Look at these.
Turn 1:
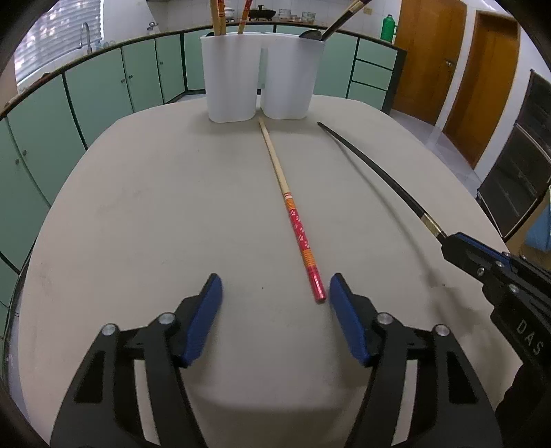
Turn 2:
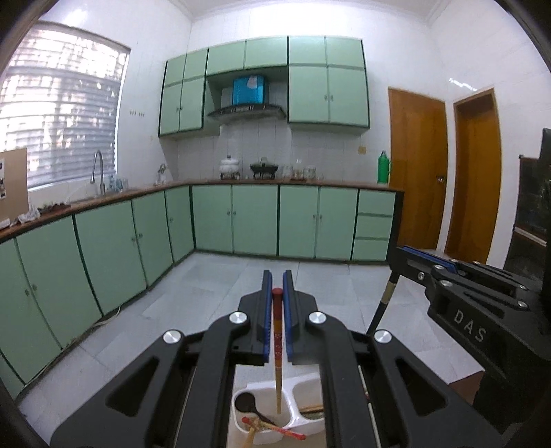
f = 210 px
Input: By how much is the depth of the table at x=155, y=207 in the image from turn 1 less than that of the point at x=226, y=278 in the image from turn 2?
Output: 157.6 cm
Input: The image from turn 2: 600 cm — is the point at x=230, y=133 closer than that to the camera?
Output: yes
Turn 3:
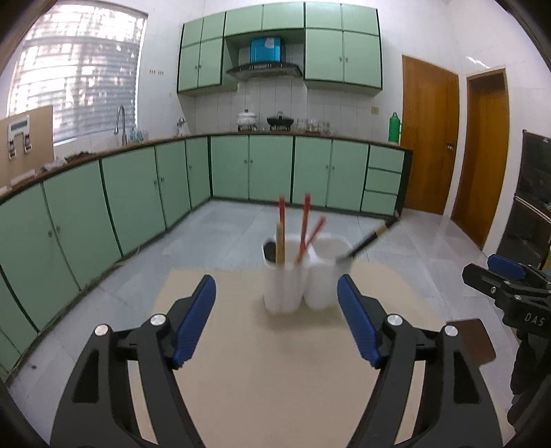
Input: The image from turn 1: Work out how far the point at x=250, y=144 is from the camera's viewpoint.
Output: about 21.6 cm
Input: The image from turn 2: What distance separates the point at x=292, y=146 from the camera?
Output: about 229.5 cm
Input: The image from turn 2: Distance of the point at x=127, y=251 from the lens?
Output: about 120.2 cm
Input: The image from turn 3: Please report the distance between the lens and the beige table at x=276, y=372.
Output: about 25.0 cm
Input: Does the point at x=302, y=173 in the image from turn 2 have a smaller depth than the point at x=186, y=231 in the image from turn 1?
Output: no
